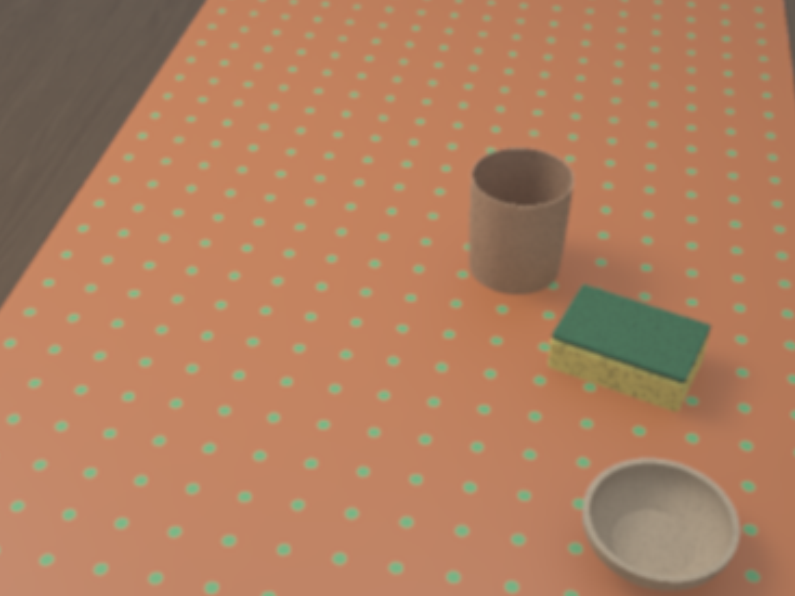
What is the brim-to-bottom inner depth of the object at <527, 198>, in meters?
approx. 0.08 metres
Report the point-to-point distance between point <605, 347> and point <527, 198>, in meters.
approx. 0.18 metres
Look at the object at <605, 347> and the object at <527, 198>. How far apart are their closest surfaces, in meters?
approx. 0.04 metres
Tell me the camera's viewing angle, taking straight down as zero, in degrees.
approx. 49 deg
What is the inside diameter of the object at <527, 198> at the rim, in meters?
approx. 0.08 metres
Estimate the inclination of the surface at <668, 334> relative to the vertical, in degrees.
approx. 90 deg
